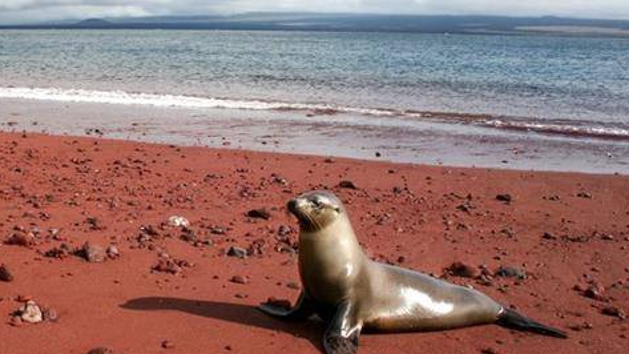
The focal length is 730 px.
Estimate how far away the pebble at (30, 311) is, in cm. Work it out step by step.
Endpoints: (17, 315), (43, 315)
True size ~ 22.7 cm
Size in pixels = 43 - 17 = 26 px
Depth = focal length * true size / size in pixels = 730 * 22.7 / 26 = 637.3 cm
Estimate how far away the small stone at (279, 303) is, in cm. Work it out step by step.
Endpoints: (261, 303), (291, 308)
True size ~ 30.6 cm
Size in pixels = sqrt((291 - 261)**2 + (308 - 303)**2) = 30 px
Depth = focal length * true size / size in pixels = 730 * 30.6 / 30 = 744.6 cm
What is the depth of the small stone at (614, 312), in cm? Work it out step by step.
Endpoints: (601, 308), (625, 315)
True size ~ 27.1 cm
Size in pixels = sqrt((625 - 601)**2 + (315 - 308)**2) = 25 px
Depth = focal length * true size / size in pixels = 730 * 27.1 / 25 = 791.3 cm
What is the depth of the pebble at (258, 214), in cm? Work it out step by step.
Endpoints: (246, 211), (271, 215)
True size ~ 36.7 cm
Size in pixels = sqrt((271 - 246)**2 + (215 - 211)**2) = 25 px
Depth = focal length * true size / size in pixels = 730 * 36.7 / 25 = 1071.6 cm
